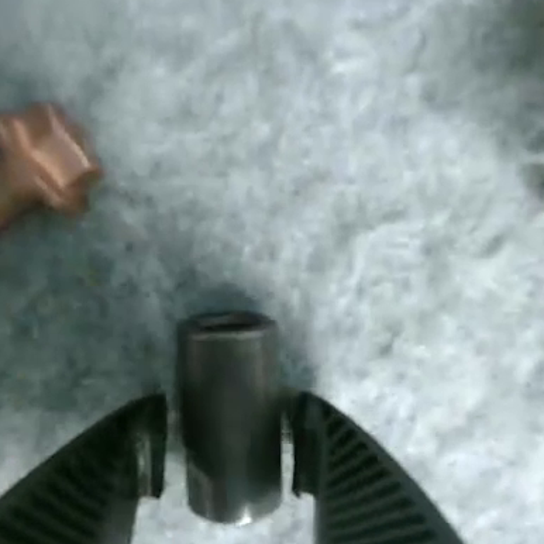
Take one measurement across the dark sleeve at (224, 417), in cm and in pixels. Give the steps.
True size ≈ 1.8 cm
Edges: (180, 423), (286, 410)
Size in pixels = √((286 − 180)² + (423 − 410)²) = 107 px
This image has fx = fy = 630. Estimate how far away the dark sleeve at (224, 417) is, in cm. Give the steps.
Distance from the camera = focal length × true size / size in pixels = 630 × 1.8 / 107 = 10.6 cm
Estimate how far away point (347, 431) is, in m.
0.10
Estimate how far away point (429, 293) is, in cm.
11.3
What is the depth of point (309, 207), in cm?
11.1
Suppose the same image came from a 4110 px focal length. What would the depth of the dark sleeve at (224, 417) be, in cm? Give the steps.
Distance from the camera = focal length × true size / size in pixels = 4110 × 1.8 / 107 = 69.1 cm
